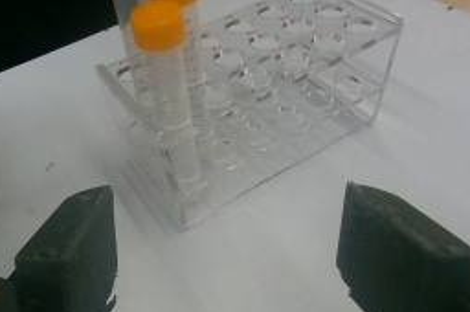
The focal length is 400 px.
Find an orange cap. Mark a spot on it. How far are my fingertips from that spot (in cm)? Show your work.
Where the fingertips would meet: at (231, 241), depth ≈ 11.2 cm
Orange cap: at (158, 26), depth ≈ 14.7 cm
Ahead = object depth − fingertip depth = 14.7 − 11.2 = 3.5 cm
Right of the fingertips ≈ -2.4 cm
Down from the fingertips ≈ -7.8 cm
Straight-line distance = √(ahead² + right² + down²) = √(3.5² + (-2.4)² + (-7.8)²) = 8.9 cm
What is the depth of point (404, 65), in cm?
30.7
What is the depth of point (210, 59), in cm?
22.1
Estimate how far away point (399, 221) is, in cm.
8.0
